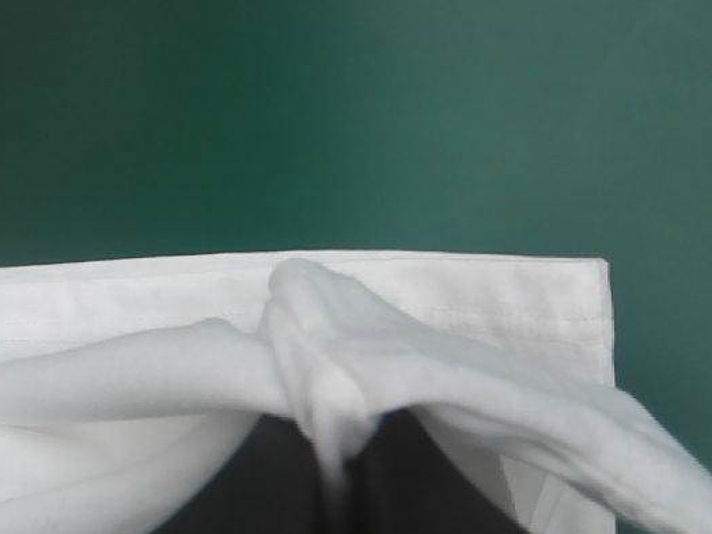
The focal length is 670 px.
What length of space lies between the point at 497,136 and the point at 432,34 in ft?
0.128

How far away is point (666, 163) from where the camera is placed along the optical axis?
19.0cm

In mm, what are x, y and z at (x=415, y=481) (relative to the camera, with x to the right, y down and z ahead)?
(7, 25, 81)

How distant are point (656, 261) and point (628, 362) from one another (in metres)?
0.029

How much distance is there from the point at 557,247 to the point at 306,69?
3.85 inches

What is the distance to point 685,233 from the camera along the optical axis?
0.619 ft

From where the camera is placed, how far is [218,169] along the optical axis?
225 mm

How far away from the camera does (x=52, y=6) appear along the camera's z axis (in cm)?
24.5

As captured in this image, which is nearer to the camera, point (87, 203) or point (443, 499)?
point (443, 499)

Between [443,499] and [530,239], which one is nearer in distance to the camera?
[443,499]

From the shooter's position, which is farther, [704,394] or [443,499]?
[704,394]

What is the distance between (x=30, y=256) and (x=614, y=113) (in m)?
0.202

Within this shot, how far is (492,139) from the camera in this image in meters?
0.203

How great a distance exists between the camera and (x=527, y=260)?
0.193 m

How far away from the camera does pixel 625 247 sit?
0.631 feet

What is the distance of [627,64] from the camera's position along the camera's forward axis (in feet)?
0.636

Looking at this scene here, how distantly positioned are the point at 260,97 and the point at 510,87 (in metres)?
0.081

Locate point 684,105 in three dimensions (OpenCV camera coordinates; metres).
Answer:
(0.091, -0.045, 0.190)

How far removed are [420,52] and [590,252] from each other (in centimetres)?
8.0

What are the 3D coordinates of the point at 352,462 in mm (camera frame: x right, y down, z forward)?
(-1, 28, 97)

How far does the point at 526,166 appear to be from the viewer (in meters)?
0.200
